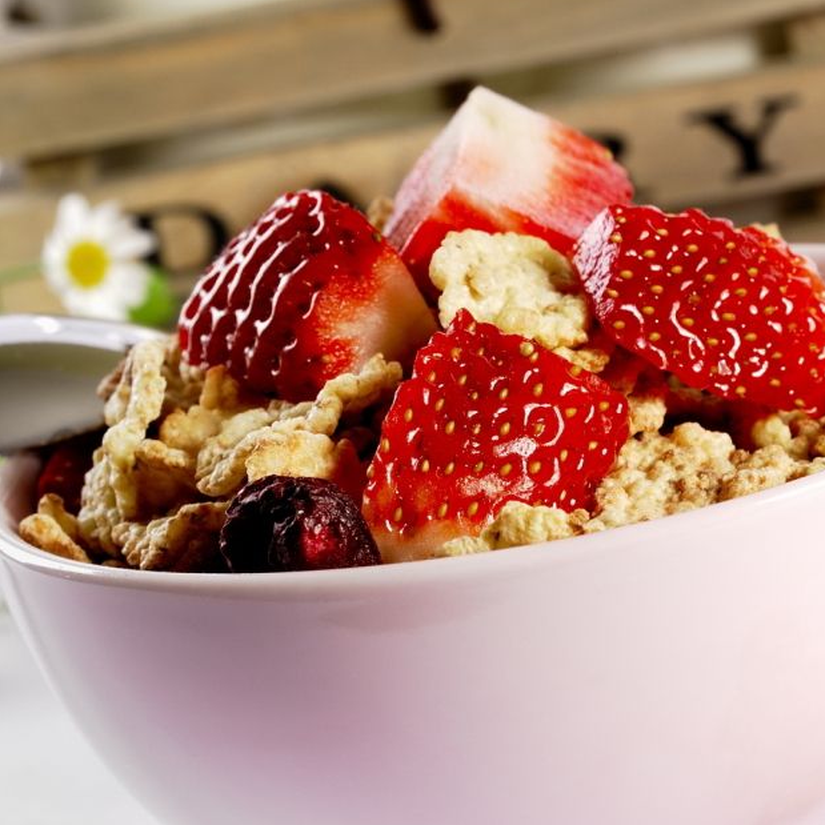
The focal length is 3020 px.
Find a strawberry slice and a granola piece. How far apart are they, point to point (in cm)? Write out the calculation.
Strawberry slice: at (485, 436), depth ≈ 31.1 cm
Granola piece: at (291, 432), depth ≈ 31.8 cm
Difference in the image plane ≈ 2.1 cm
Depth difference = 31.8 - 31.1 = 0.7 cm
Straight-line distance = √(difference in the image plane² + depth difference²) = √(2.1² + 0.7²) = 2.2 cm
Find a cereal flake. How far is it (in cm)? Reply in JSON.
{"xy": [512, 288], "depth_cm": 33.1}
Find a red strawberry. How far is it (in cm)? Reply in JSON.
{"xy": [712, 305], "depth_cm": 32.6}
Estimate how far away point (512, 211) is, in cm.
34.7
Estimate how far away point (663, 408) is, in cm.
33.2
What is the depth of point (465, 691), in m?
0.29
